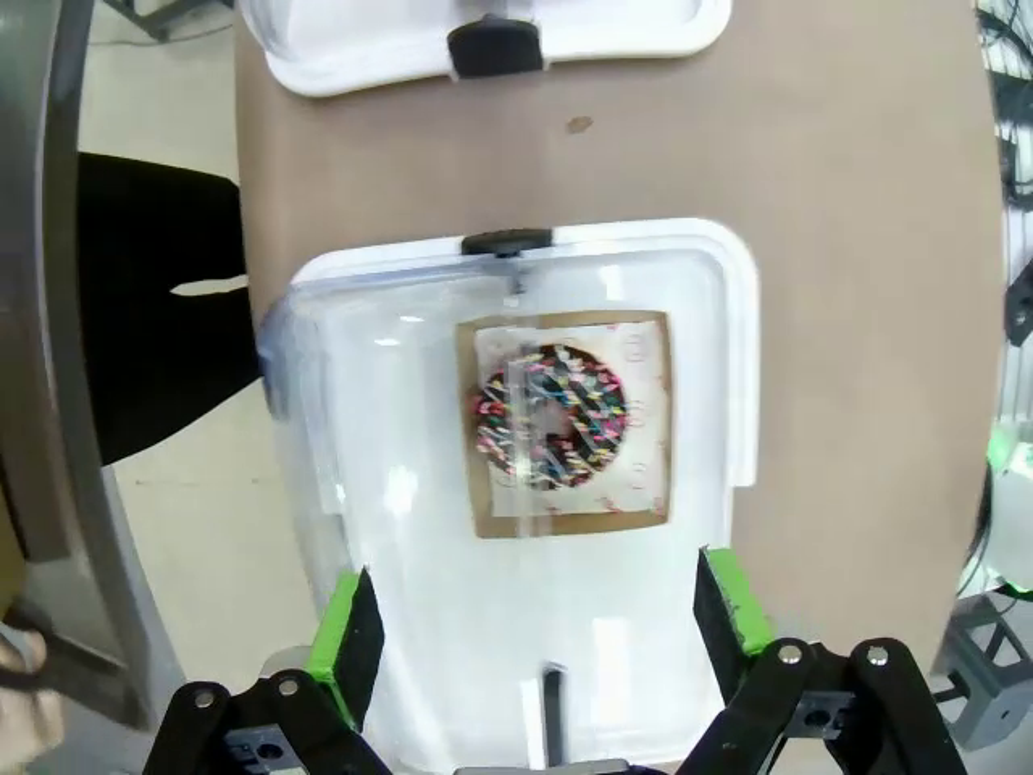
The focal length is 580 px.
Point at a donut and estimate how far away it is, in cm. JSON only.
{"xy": [568, 383], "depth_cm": 34.9}
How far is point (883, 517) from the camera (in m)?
0.408
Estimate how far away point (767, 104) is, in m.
0.337
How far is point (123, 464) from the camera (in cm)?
144.1
